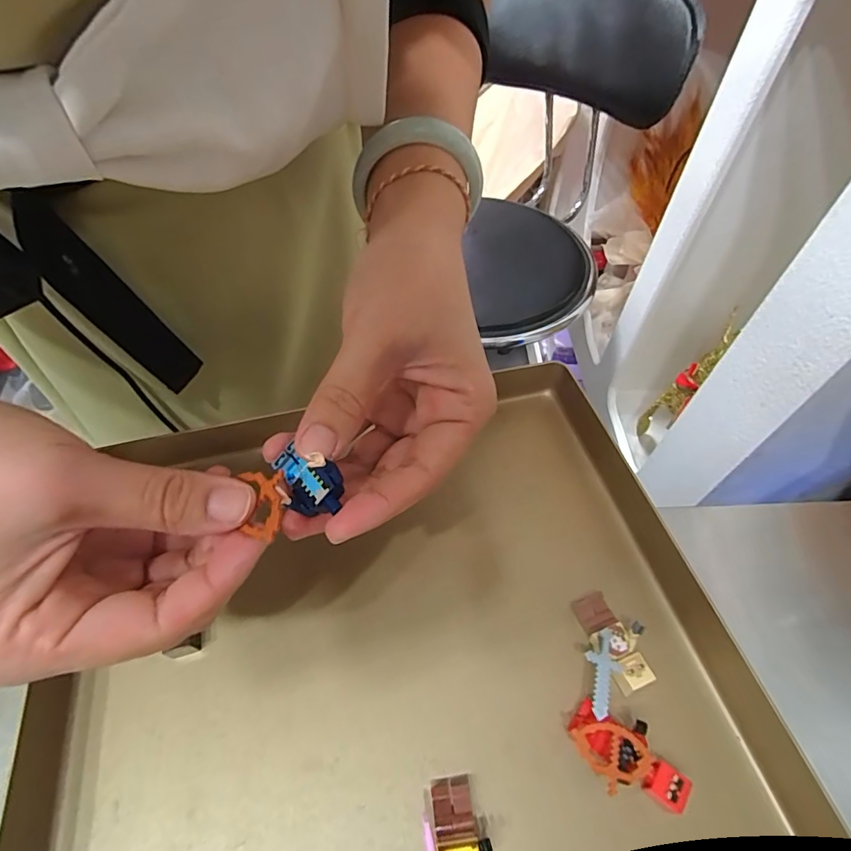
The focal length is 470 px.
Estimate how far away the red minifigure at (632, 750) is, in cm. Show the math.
Opposite edges: (586, 697), (675, 813)
Actual size ≈ 5.8 cm
Size in the image = √((675 − 586)² + (813 − 697)²) = 146 px
Distance from the camera = focal length × actual size ÷ size in the image = 470 × 5.8 ÷ 146 = 18.7 cm
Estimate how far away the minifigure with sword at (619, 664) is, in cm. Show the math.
Opposite edges: (582, 595), (609, 716)
Actual size ≈ 5.5 cm
Size in the image = √((609 − 582)² + (716 − 595)²) = 124 px
Distance from the camera = focal length × actual size ÷ size in the image = 470 × 5.5 ÷ 124 = 20.8 cm
